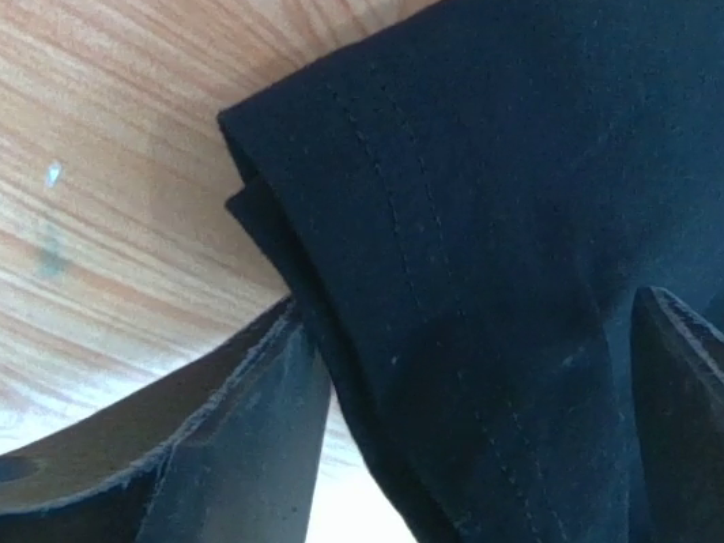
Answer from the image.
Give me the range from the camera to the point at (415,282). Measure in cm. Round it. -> 15 cm
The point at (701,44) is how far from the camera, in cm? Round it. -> 15 cm
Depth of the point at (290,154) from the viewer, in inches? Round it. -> 5 in
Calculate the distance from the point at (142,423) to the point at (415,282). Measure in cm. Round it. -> 7 cm
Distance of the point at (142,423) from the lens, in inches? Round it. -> 4 in
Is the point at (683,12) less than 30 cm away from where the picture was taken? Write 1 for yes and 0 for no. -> 1
